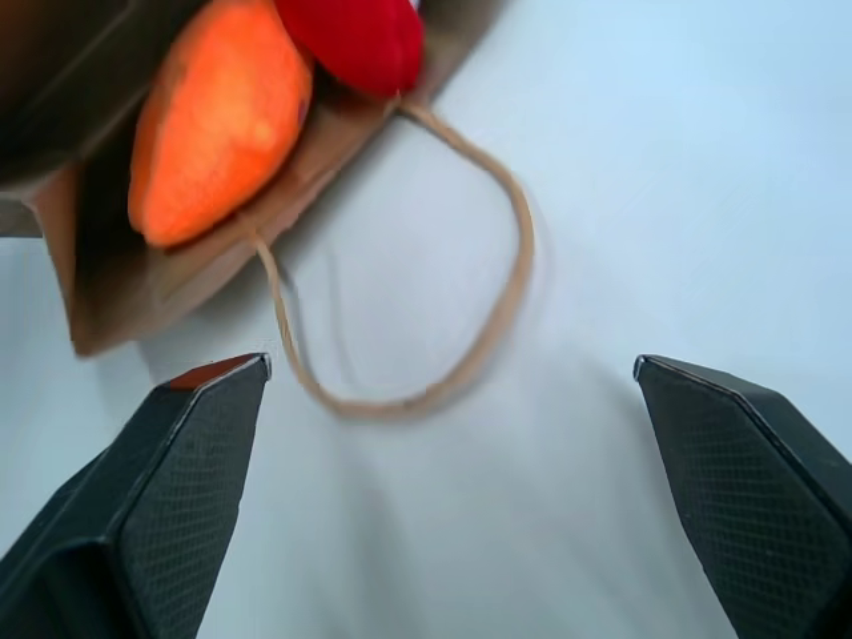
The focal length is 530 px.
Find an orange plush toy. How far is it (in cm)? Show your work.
Location: (229, 100)
Endpoints: (150, 94), (286, 157)
Apparent span = sqrt((286 - 150)^2 + (157 - 94)^2) = 150 px
Actual span: about 5.2 cm
Depth = focal length * actual span / apparent span = 530 * 5.2 / 150 = 18.4 cm
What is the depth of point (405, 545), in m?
0.132
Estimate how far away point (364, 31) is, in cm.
16.7
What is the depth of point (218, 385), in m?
0.078
